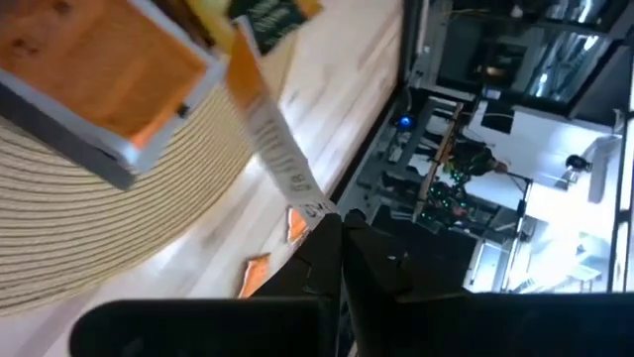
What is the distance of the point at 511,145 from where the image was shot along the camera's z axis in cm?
384.2

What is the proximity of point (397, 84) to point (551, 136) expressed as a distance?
396.6 cm

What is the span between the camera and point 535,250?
12.464 feet

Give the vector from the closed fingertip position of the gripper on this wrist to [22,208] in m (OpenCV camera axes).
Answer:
(-0.165, -0.003, 0.059)

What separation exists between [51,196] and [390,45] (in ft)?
1.911

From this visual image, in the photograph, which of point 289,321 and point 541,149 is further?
point 541,149

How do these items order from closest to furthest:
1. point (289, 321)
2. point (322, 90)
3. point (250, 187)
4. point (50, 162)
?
1. point (289, 321)
2. point (50, 162)
3. point (250, 187)
4. point (322, 90)

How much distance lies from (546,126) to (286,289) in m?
4.598

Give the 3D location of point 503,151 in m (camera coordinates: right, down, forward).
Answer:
(2.256, -0.331, 3.863)

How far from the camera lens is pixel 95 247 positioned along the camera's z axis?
8.44 inches

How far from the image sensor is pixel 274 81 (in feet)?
1.068

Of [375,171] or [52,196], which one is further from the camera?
[375,171]

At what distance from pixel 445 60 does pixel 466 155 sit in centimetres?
121.5

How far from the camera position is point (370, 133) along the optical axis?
68.9 centimetres

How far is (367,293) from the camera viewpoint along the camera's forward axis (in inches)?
2.98

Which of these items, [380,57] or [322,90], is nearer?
[322,90]

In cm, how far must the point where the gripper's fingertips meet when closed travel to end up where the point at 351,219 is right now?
1.1

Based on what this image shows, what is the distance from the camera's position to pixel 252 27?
0.178 m

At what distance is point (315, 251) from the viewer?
0.077m

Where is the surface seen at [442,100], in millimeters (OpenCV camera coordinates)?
(1404, -868, 3586)

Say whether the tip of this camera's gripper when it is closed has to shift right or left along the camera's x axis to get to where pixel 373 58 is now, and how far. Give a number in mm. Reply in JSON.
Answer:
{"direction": "right", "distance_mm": 88}

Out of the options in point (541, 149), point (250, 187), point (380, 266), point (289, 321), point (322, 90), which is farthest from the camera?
point (541, 149)

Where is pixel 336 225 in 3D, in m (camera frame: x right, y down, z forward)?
(0.006, 0.014, 0.095)

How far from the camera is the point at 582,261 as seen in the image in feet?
11.633

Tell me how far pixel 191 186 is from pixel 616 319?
0.276m

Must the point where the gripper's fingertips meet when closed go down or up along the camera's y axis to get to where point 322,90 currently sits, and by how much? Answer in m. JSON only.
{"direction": "up", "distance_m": 0.135}

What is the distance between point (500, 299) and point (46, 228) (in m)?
0.228
